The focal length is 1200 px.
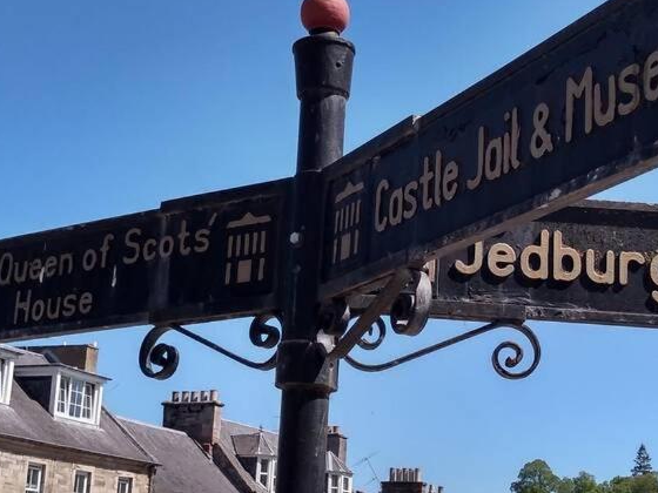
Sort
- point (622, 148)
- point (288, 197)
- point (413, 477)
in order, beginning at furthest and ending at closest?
1. point (413, 477)
2. point (288, 197)
3. point (622, 148)

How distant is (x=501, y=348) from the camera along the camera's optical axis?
3.51m

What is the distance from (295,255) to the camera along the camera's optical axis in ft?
11.4

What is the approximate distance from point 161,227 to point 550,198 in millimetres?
1682

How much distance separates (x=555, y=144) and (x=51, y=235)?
216 cm

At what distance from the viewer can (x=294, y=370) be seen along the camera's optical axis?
3348mm

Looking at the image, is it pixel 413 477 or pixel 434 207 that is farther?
pixel 413 477

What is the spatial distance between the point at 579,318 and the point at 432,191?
2.25 feet

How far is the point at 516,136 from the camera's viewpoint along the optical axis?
2.84 metres

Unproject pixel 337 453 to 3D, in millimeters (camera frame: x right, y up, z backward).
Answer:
(402, -9422, -54291)

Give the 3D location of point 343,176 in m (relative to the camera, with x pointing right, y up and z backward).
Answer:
(0.04, 0.20, -3.43)

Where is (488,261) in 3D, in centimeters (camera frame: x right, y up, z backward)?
(47, -4, -349)

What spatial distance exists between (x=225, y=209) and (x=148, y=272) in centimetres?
36

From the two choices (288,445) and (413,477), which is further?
(413,477)

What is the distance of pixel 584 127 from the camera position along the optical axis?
2603 mm

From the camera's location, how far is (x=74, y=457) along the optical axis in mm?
36253

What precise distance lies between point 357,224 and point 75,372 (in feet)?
118

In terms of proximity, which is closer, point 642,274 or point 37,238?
point 642,274

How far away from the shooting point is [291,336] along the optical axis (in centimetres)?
340

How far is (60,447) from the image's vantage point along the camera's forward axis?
3549cm

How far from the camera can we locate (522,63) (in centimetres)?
289

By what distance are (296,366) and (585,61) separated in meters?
1.21

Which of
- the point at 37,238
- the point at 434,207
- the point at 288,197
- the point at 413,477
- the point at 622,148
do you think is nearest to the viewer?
the point at 622,148
